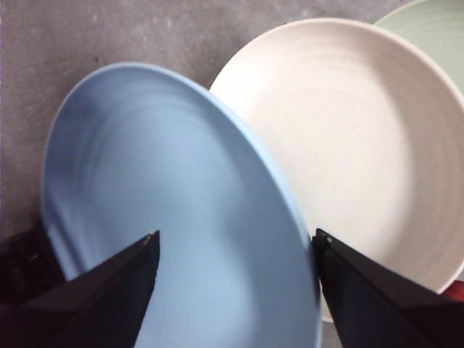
<question>If this photo were rotated 90 degrees clockwise, would the sage-green plate at pixel (428,32) end up nearer the top or bottom?</question>
<answer>bottom</answer>
<question>Could the gripper sweep through the whole left half of the photo and hit the part of the plate rack at pixel (22,264)?</question>
<answer>yes</answer>
<question>If the plate rack at pixel (22,264) gets towed away from the middle of the image, which side goes last, right or left?</question>
<answer>right</answer>
